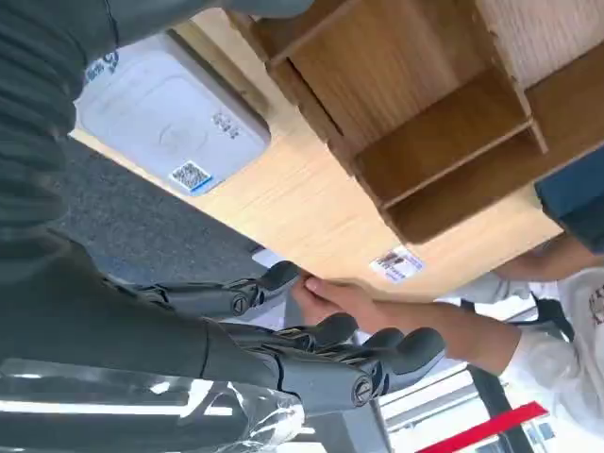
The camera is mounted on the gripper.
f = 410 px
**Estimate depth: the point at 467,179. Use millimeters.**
254 mm

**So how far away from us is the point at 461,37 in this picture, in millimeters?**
237 mm

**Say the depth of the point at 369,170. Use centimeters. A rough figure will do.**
27 cm

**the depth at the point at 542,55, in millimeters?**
245 mm

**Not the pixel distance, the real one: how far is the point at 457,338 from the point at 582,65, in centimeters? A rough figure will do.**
52 cm

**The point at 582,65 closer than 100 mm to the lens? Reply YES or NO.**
NO

